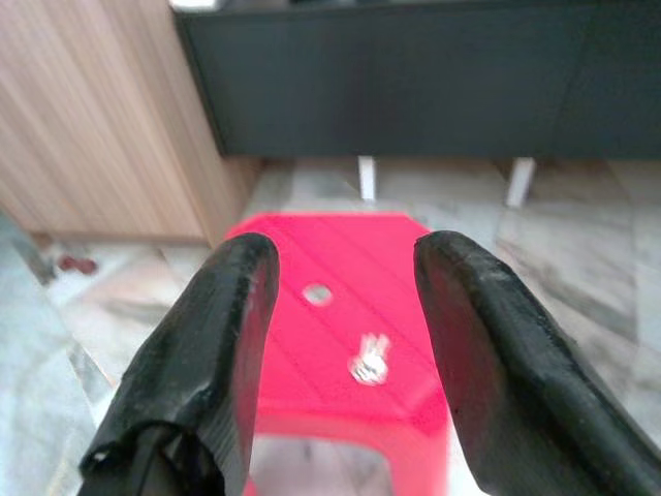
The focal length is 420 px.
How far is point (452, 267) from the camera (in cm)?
7.8
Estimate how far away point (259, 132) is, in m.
1.003
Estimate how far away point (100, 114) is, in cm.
82.9
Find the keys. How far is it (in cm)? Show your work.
Pixel: (368, 359)
Edges: (355, 358), (386, 360)
Size in the image = √((386 − 355)² + (360 − 358)²) = 31 px
Real size ≈ 2.9 cm
Depth = focal length × real size ÷ size in the image = 420 × 2.9 ÷ 31 = 39.3 cm
